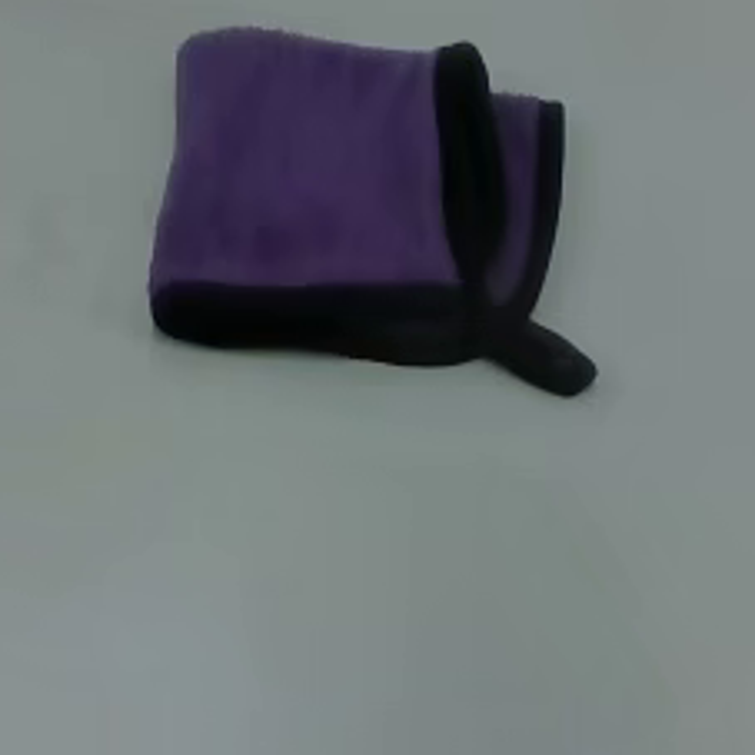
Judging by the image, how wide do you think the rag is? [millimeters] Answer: 116 mm.
